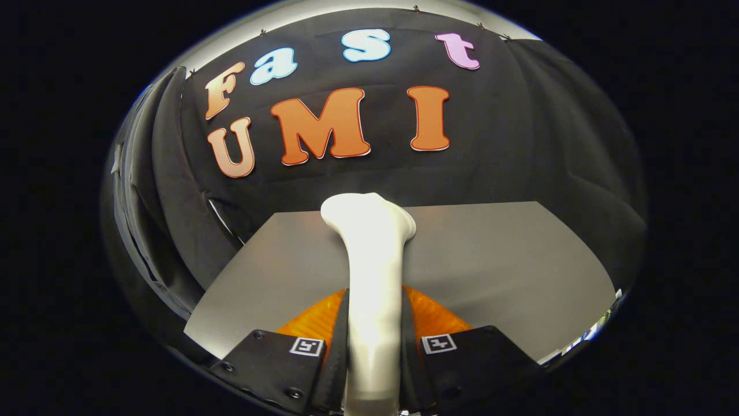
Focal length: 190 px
I need to know which of the counter at pixel [491, 260] and the black cloth wall at pixel [519, 144] is farther from the camera. -> the black cloth wall
Would you say point [285, 170] or point [445, 298] is farther from the camera? -> point [285, 170]
How far from the camera would you say point [262, 179] is? Round it. -> 0.70 m
From the camera, how far is point [444, 95]? Round it. -> 0.62 m
